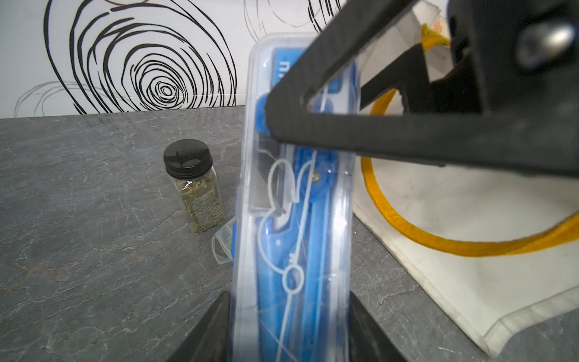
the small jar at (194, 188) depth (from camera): 201 mm
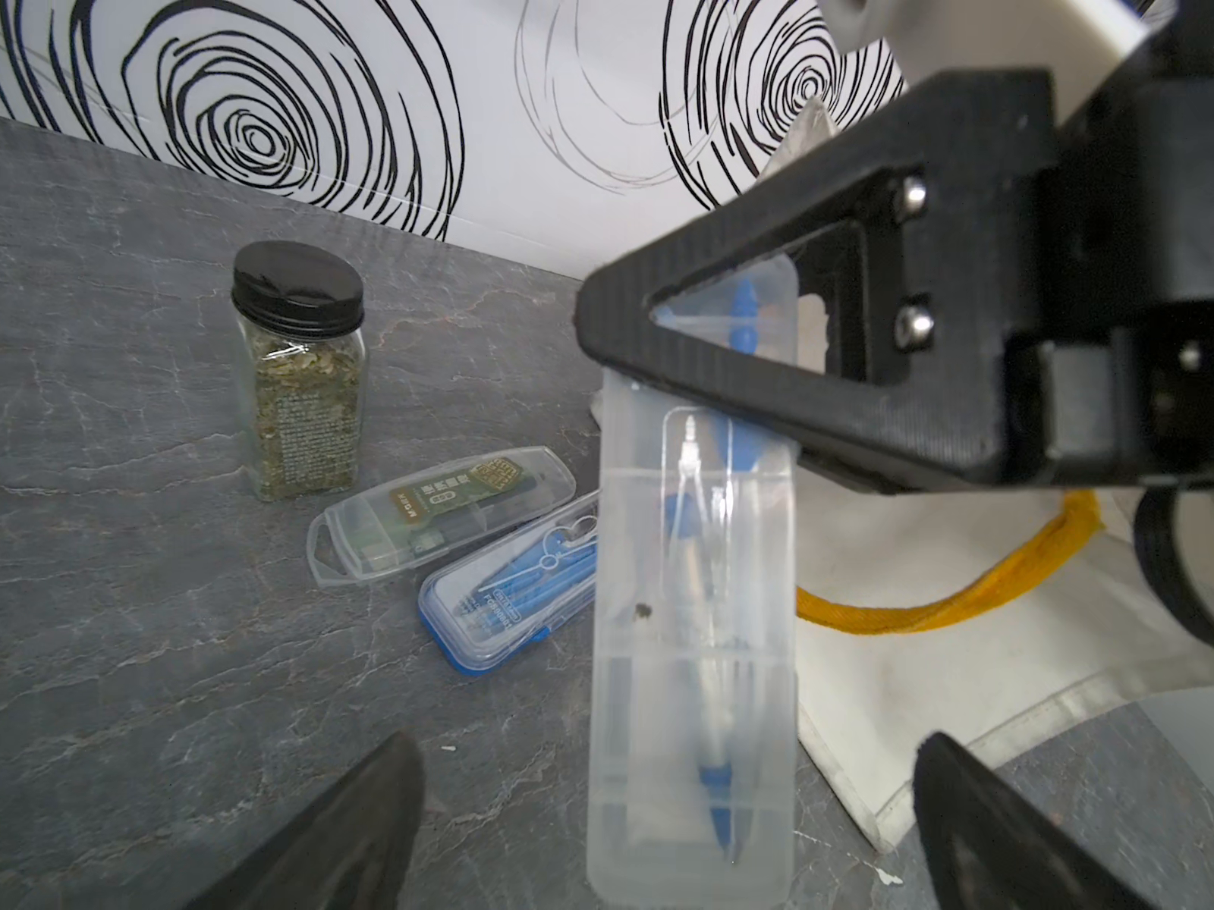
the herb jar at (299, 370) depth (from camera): 201 mm
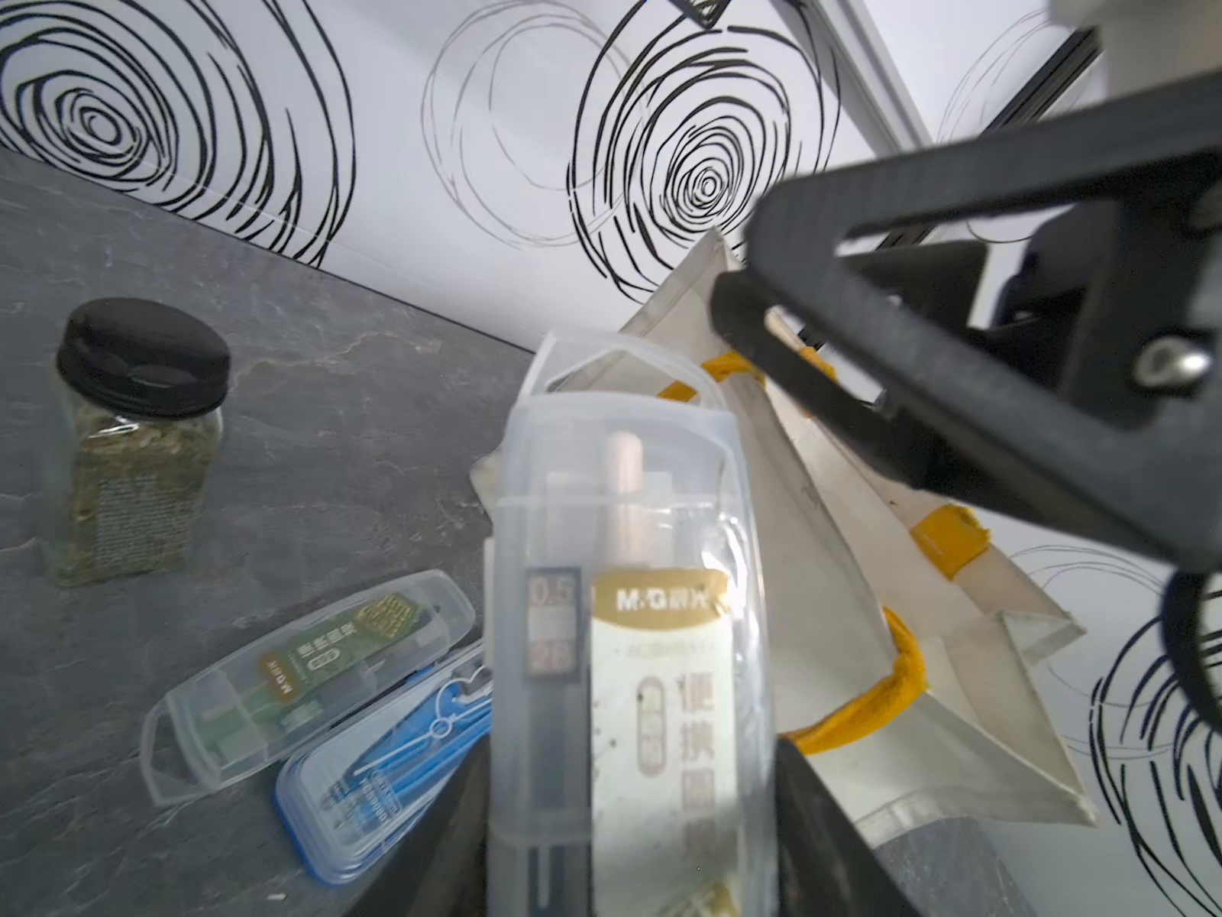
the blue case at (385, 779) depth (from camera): 211 mm
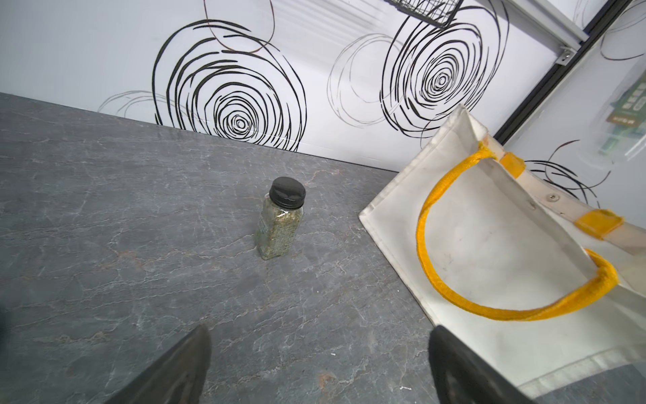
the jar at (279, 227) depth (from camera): 273 mm
